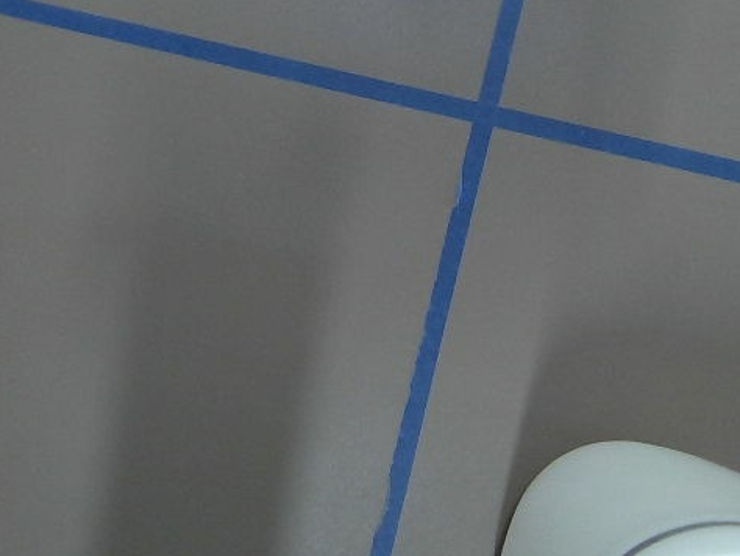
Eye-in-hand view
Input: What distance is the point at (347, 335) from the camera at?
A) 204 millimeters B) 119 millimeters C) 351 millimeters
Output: C)
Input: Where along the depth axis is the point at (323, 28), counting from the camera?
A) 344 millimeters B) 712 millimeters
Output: A)
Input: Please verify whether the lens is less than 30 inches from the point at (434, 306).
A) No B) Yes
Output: B)
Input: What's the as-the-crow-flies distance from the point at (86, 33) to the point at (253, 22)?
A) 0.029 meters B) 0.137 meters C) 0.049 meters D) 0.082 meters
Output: D)
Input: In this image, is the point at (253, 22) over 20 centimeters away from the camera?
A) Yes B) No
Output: A)
